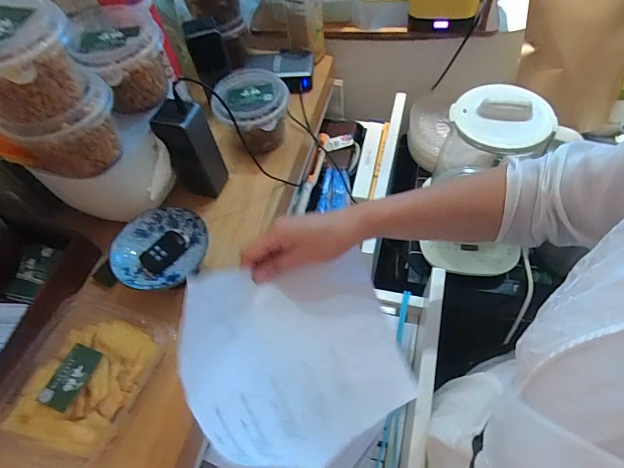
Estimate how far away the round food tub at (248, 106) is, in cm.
59.5
